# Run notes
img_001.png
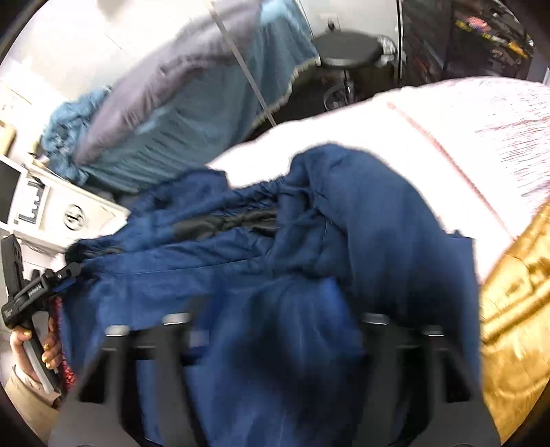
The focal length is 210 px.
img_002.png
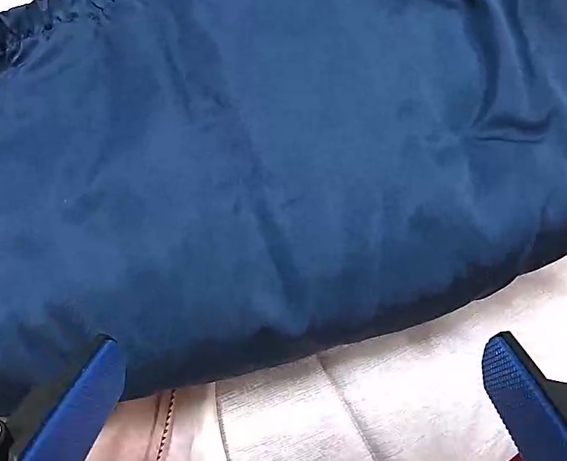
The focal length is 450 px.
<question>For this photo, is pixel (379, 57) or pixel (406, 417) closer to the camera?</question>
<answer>pixel (379, 57)</answer>
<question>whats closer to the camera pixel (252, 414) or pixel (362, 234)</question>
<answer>pixel (362, 234)</answer>
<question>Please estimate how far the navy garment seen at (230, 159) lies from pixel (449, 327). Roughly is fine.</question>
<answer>~22 cm</answer>
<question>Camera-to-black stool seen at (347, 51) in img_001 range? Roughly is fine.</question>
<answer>~59 cm</answer>
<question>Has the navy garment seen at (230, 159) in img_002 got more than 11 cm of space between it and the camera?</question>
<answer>yes</answer>
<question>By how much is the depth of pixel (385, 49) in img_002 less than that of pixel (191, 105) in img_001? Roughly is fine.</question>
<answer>38 cm</answer>
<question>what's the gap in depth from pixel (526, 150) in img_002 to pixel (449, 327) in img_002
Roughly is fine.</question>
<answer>~11 cm</answer>
